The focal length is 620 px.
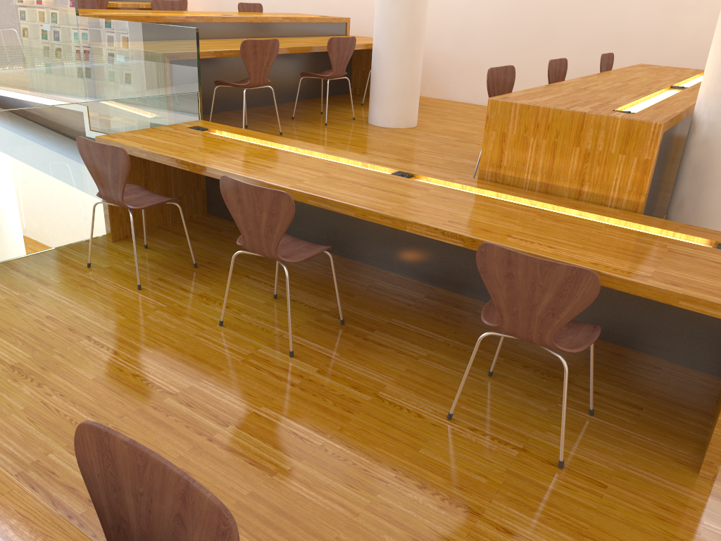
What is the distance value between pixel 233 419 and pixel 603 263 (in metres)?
1.38

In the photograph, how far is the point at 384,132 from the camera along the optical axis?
5.06 metres

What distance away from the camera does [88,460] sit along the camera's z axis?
1.08m

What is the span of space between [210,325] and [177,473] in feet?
6.10

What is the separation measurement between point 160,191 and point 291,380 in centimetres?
188

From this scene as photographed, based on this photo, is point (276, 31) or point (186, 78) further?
point (276, 31)

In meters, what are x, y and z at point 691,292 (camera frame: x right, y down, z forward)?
(1.01, 0.07, 1.91)

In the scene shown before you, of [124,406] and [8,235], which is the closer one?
[124,406]

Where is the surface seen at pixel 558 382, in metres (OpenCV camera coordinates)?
(0.79, 0.45, 2.51)

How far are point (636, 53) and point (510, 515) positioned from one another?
518 centimetres

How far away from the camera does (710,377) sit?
8.59ft

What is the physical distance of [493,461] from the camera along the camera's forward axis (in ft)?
6.77

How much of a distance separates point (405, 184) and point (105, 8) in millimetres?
5365

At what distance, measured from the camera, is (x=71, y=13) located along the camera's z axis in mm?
4247

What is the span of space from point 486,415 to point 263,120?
146 inches

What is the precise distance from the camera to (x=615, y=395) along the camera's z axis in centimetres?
245

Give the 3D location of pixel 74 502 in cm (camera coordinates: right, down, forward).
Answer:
(-82, 67, 180)

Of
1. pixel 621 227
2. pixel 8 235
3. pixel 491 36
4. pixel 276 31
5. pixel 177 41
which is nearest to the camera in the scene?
pixel 621 227

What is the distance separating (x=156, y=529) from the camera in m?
1.02

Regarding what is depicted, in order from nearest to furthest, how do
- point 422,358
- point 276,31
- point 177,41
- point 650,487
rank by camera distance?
point 650,487
point 422,358
point 177,41
point 276,31

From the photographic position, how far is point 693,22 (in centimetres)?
541

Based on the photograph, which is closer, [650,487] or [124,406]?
[650,487]

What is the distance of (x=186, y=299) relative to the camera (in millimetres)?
2996
